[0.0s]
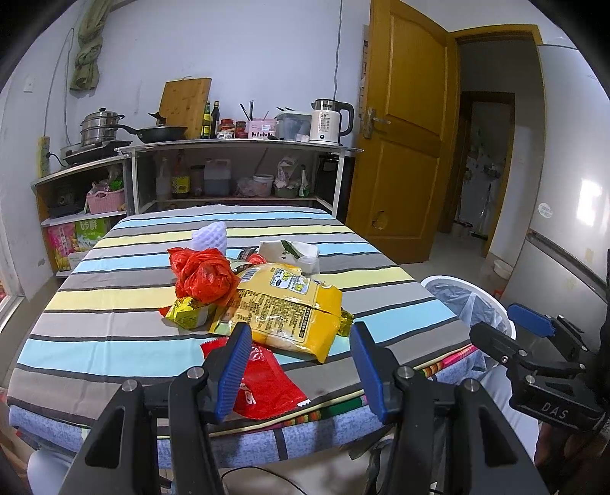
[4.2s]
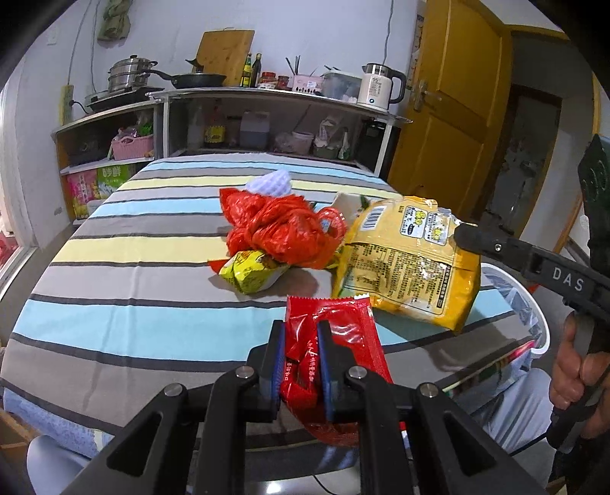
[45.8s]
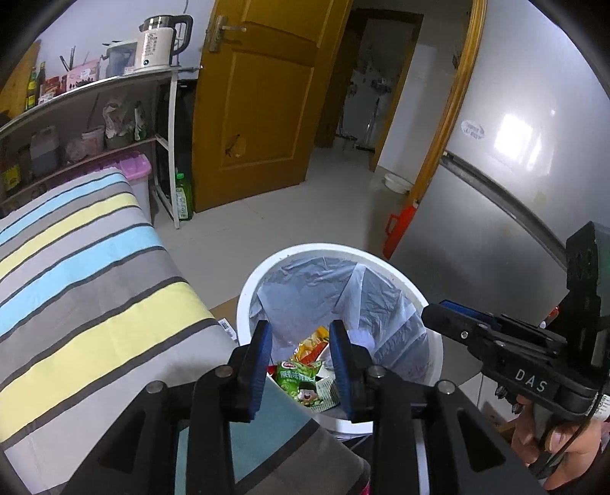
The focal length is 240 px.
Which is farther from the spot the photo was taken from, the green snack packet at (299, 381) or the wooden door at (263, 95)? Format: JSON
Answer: {"estimate": "wooden door"}
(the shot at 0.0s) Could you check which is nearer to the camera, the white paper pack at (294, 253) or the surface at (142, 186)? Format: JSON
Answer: {"estimate": "white paper pack at (294, 253)"}
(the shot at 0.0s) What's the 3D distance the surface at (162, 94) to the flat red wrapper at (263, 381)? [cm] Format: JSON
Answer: {"estimate_cm": 160.9}
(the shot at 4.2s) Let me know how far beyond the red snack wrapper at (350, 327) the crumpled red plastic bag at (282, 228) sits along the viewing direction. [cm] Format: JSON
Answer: {"estimate_cm": 2.7}
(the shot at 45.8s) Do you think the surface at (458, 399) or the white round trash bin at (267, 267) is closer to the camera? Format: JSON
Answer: {"estimate": "surface at (458, 399)"}
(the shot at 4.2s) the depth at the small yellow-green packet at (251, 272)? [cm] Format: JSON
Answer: {"estimate_cm": 16.2}
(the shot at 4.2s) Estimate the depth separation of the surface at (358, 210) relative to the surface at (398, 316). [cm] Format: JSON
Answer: {"estimate_cm": 6.6}
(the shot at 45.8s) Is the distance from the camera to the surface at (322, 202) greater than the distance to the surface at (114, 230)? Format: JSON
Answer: {"estimate": true}
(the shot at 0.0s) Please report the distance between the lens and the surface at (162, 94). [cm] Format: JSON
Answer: {"estimate_cm": 94.4}
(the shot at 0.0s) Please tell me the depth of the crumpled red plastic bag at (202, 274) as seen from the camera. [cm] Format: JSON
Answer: {"estimate_cm": 18.8}
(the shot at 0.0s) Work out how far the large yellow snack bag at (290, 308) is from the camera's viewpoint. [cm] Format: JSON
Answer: {"estimate_cm": 22.0}
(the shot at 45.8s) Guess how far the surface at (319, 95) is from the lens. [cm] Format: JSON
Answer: {"estimate_cm": 115.1}
